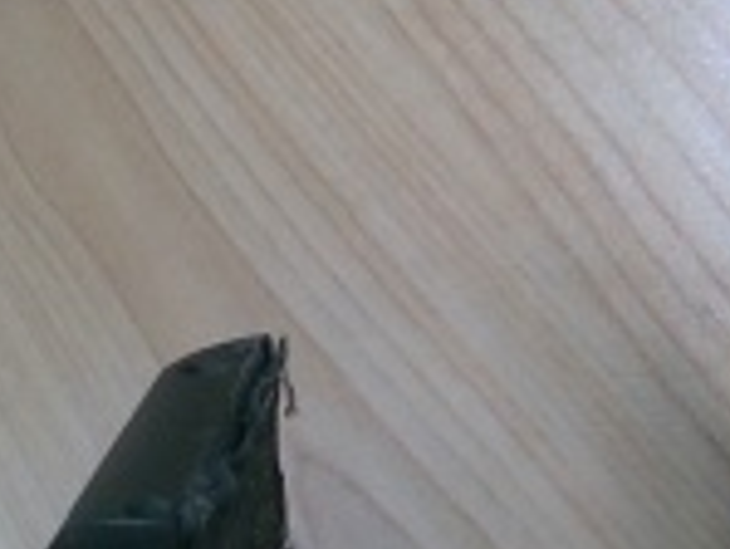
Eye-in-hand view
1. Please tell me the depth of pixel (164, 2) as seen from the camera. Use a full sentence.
Pixel (164, 2) has a depth from the camera of 182 millimeters.
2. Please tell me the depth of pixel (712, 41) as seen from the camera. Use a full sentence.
Pixel (712, 41) has a depth from the camera of 142 millimeters.
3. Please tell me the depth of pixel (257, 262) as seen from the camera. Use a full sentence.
Pixel (257, 262) has a depth from the camera of 162 millimeters.
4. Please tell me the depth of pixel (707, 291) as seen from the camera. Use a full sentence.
Pixel (707, 291) has a depth from the camera of 133 millimeters.
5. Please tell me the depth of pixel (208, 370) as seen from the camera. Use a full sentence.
Pixel (208, 370) has a depth from the camera of 96 millimeters.
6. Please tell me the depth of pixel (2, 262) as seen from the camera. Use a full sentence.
Pixel (2, 262) has a depth from the camera of 182 millimeters.
